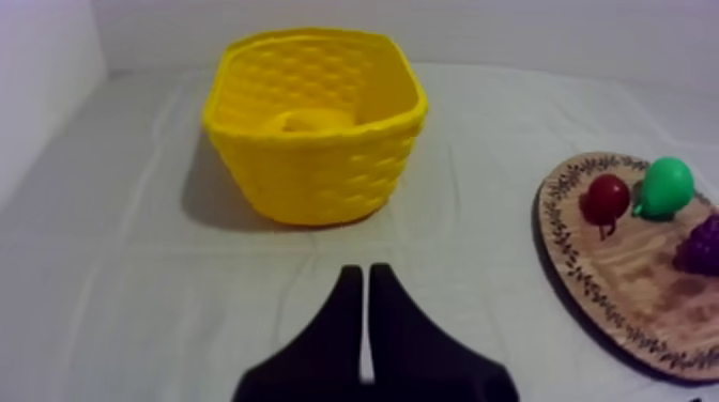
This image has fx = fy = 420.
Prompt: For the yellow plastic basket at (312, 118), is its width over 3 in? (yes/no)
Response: yes

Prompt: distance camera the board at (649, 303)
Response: The depth is 0.319 m.

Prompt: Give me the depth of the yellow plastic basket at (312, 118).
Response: I'd say 0.508 m.

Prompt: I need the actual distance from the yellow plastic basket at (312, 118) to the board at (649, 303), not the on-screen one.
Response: Roughly 0.437 m.

